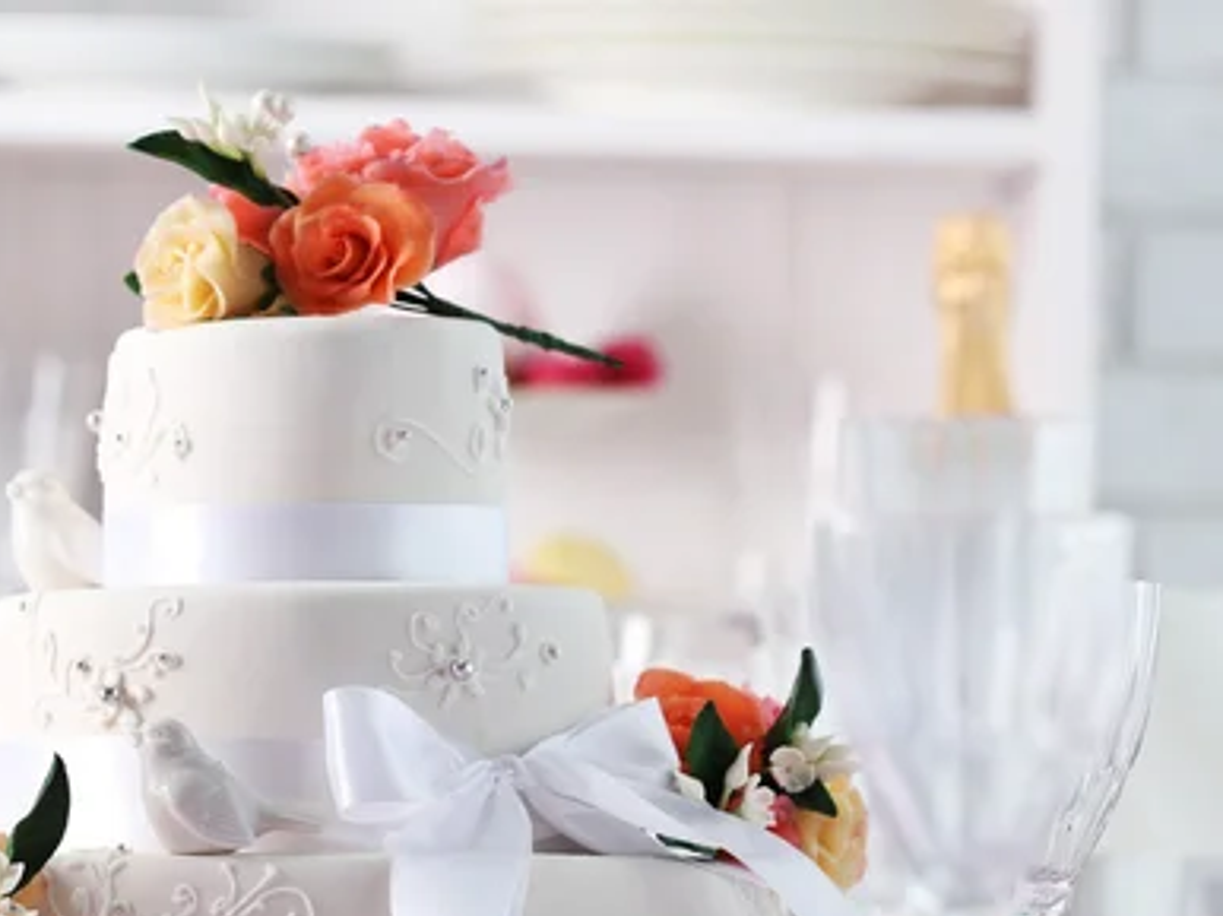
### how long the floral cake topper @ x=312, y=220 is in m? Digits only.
0.2

